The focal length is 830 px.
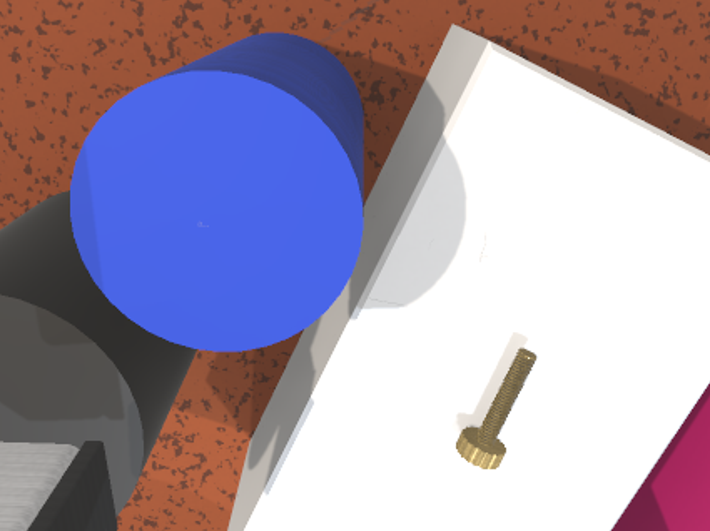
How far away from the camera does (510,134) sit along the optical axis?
0.111m

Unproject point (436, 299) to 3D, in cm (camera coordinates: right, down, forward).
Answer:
(1.2, 0.5, 11.8)

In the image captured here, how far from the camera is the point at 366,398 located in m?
0.123

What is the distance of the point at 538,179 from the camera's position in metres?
0.113

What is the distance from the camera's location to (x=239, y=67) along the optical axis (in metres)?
0.093

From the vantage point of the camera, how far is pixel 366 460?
127 millimetres

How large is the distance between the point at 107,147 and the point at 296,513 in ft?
0.219

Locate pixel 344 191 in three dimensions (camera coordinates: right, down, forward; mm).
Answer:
(-1, -8, 92)

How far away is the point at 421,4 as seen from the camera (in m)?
0.153

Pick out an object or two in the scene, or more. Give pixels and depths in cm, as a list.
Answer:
- box (436,334): 12.0 cm
- bolt (486,436): 12.0 cm
- cylinder (226,194): 9.2 cm

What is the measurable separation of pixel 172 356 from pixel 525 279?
0.058 metres

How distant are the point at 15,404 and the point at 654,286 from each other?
9.0cm

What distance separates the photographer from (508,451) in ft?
0.414

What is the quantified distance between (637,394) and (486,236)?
0.113 ft

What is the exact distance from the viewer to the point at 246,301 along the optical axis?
96mm
